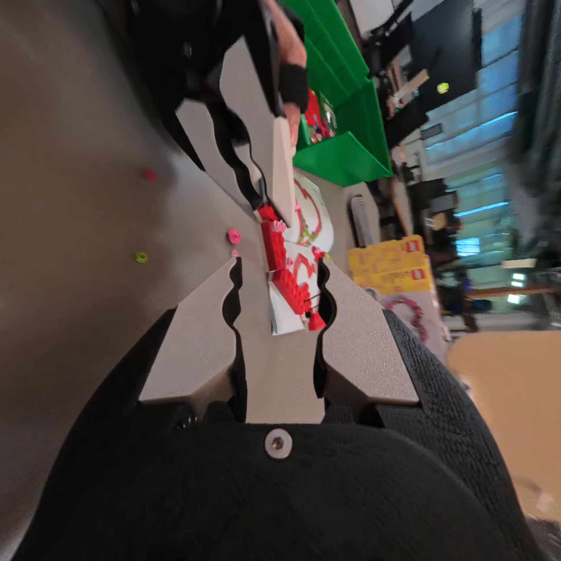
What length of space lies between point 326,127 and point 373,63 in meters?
3.308

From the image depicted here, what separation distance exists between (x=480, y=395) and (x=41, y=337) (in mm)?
513

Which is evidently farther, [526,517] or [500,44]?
[500,44]

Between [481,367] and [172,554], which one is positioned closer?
[172,554]

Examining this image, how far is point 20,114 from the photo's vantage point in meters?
0.134

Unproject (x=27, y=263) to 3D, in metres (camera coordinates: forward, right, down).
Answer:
(0.126, -0.136, -0.009)

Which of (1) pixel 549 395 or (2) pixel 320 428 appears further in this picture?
(1) pixel 549 395

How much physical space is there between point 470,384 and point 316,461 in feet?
1.461

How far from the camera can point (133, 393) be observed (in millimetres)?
64

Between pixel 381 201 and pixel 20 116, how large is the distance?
13.986ft

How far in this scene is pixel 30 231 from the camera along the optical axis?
0.129 metres

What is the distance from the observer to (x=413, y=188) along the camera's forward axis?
12.387 feet

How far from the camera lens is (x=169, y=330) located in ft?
0.276

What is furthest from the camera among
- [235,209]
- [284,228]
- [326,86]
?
[326,86]

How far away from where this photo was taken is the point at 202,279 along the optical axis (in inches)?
8.36

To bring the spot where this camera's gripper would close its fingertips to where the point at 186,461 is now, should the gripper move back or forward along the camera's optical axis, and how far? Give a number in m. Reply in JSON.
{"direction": "back", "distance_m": 0.106}

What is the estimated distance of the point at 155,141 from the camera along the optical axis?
0.645 feet

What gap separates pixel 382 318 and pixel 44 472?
0.181 metres

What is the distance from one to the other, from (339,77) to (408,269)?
0.404m

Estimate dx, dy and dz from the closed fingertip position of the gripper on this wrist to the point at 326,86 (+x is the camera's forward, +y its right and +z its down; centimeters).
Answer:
(32.5, 9.4, -38.2)

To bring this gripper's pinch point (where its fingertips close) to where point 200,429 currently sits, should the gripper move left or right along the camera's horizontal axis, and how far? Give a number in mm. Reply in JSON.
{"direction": "left", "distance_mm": 18}

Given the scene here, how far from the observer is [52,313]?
0.131m

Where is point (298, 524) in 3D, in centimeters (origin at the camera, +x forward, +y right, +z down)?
(4.0, 0.3, 4.1)

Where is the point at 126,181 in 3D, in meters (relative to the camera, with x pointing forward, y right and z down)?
(0.174, -0.113, -0.073)

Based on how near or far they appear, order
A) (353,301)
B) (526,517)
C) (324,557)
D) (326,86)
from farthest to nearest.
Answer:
(326,86), (526,517), (353,301), (324,557)

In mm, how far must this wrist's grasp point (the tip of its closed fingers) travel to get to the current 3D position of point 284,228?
22

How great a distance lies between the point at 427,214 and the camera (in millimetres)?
4313
